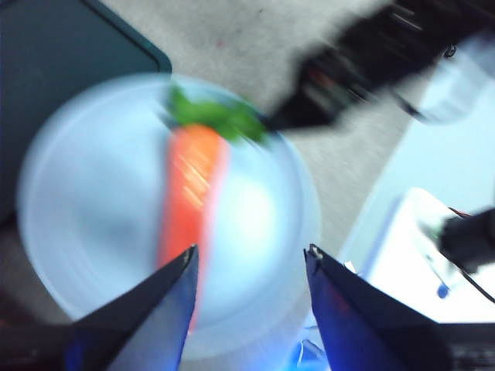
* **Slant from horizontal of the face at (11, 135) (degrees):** 6 degrees
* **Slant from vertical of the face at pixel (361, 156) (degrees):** 90 degrees
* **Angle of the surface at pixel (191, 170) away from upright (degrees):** 75 degrees
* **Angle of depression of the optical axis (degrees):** 59 degrees
